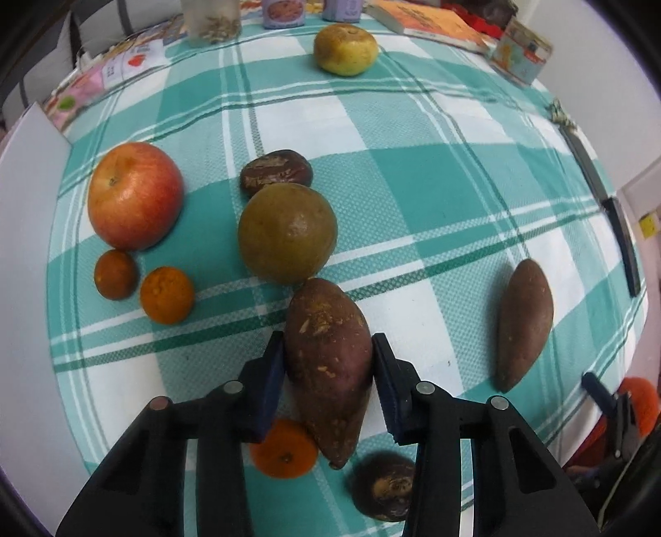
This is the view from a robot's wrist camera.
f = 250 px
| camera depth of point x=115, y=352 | 11.7cm |
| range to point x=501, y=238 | 15.7cm |
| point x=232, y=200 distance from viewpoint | 14.9cm |
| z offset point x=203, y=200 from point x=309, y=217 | 4.3cm |
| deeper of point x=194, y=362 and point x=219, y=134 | Point x=219, y=134 |
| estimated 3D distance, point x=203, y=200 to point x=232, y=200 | 2.0cm |
